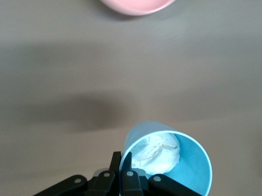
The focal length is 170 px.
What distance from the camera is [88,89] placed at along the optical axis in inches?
11.53

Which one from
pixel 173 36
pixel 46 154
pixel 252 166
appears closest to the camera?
pixel 173 36

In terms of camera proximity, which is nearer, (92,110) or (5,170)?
(92,110)

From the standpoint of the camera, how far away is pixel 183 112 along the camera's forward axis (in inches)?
13.12

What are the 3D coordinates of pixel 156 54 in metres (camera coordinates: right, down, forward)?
(0.044, -0.075, 0.286)

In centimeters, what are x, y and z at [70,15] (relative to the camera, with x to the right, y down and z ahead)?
(-9.2, -12.5, 24.9)

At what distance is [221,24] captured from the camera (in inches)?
11.06

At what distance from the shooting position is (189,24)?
0.903 feet

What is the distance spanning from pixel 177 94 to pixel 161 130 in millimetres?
188

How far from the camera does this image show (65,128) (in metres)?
0.31

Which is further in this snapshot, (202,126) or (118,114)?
(202,126)

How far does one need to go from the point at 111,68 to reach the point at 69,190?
21.5cm

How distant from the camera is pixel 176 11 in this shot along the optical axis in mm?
266

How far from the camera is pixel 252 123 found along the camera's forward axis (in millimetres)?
367

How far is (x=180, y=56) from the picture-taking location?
0.29 metres

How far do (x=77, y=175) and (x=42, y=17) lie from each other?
238 millimetres

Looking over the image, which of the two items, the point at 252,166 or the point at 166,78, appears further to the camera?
the point at 252,166

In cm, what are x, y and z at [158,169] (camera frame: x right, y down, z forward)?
(3.1, 8.2, 18.5)

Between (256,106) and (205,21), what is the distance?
0.22m

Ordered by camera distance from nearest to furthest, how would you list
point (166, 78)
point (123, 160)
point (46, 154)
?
1. point (123, 160)
2. point (166, 78)
3. point (46, 154)

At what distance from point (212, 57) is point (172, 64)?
0.08m

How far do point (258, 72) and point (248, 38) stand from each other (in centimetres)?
7.5

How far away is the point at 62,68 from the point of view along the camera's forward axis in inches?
10.82
